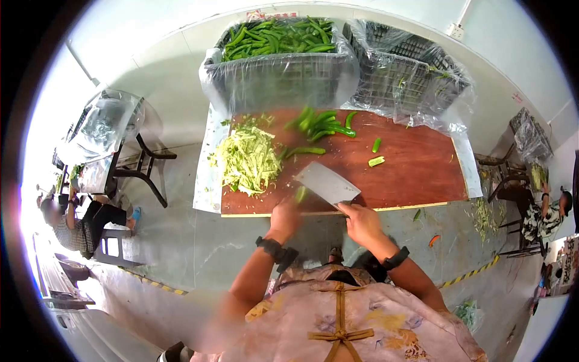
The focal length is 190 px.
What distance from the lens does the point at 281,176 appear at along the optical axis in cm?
58.5

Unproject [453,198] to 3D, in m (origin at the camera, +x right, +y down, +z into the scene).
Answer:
(0.624, 0.028, 0.602)

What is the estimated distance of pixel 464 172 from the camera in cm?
60.9

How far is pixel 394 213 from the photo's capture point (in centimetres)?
130.6

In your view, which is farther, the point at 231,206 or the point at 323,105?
the point at 323,105

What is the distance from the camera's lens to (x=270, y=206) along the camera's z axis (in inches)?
21.99

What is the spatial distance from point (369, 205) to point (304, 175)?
22.4 cm

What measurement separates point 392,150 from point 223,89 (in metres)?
0.639

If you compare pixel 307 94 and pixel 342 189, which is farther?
pixel 307 94

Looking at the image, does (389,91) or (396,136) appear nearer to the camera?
(389,91)

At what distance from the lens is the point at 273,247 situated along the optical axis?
0.410m

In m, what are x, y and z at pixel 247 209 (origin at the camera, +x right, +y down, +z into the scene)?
(-0.182, 0.056, 0.552)

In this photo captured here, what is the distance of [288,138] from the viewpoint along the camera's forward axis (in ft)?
2.003

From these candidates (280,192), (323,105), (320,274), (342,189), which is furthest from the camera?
(323,105)

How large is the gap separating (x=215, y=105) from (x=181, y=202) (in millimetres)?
1056

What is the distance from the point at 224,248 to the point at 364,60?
1.292m

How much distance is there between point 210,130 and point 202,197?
0.899ft

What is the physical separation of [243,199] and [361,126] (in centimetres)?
49.9

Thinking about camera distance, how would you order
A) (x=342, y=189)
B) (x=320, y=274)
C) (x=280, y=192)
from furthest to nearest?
(x=280, y=192) > (x=342, y=189) > (x=320, y=274)

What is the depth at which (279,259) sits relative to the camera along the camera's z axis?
0.422m

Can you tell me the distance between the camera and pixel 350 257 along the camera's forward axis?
3.775 ft

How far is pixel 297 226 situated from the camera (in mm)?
1197

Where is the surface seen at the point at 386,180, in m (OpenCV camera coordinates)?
(0.278, -0.038, 0.603)
